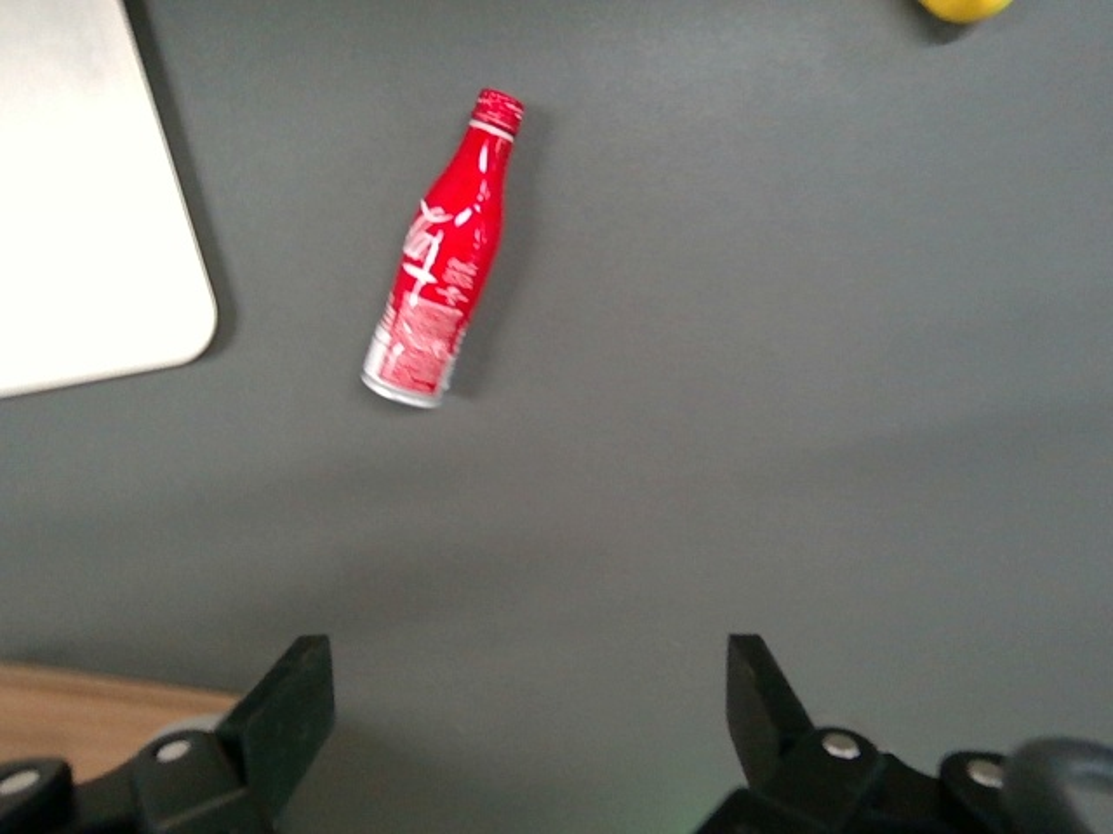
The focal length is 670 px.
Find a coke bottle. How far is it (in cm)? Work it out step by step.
Location: (449, 247)
Edges: (394, 400), (505, 94)
Size in the image = sqrt((505 - 394)^2 + (400 - 94)^2) = 326 px
Real size ≈ 18.8 cm
Depth = focal length * real size / size in the image = 670 * 18.8 / 326 = 38.6 cm
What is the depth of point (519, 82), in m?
0.403
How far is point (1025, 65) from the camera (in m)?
0.412
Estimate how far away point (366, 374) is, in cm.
41.2
